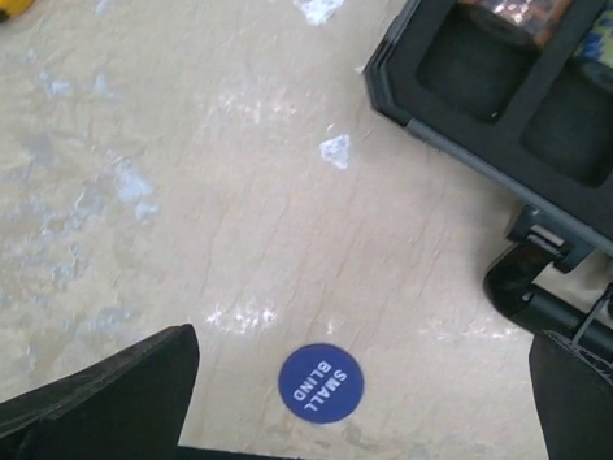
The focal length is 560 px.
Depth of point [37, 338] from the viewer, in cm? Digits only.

33.7

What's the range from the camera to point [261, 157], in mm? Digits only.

297

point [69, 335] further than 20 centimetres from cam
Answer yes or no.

Yes.

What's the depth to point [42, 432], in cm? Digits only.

8.7

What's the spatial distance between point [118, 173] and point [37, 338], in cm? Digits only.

10.9

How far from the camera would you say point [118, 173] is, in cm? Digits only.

31.1

